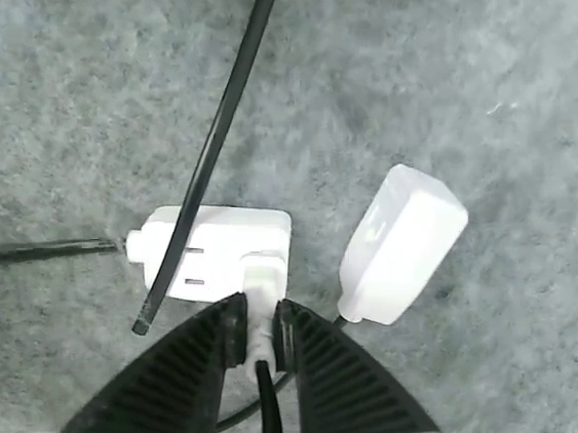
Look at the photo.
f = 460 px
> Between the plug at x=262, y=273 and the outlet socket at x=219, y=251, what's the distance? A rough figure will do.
19 mm
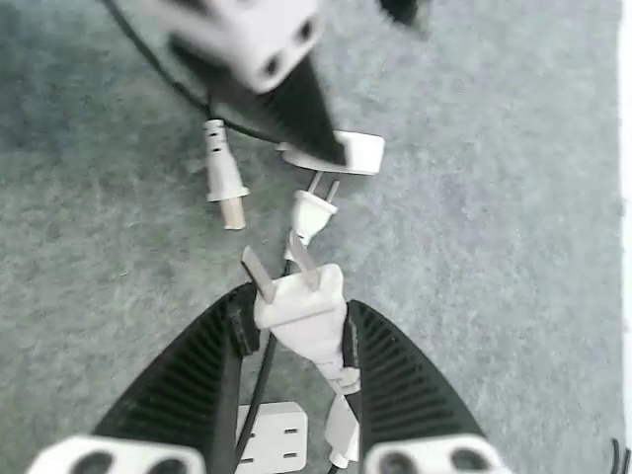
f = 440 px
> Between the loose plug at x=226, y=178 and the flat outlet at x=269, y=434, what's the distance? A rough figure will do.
126 mm
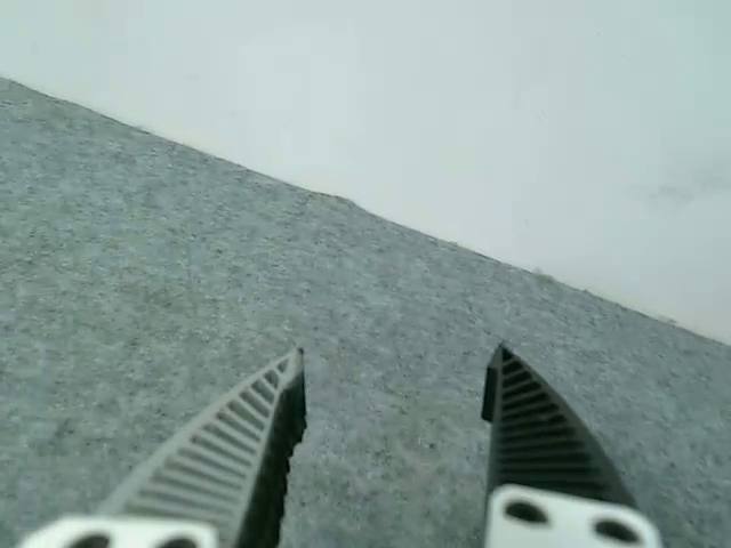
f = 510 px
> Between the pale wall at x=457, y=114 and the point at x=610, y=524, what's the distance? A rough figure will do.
360 mm
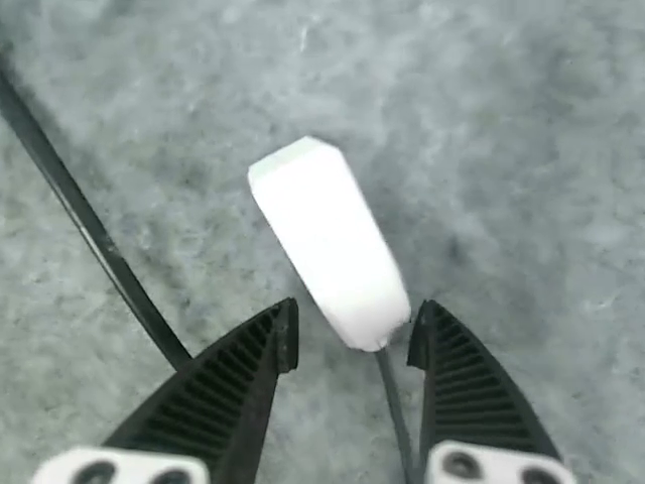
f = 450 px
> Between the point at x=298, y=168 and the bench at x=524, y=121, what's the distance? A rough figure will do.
74 mm
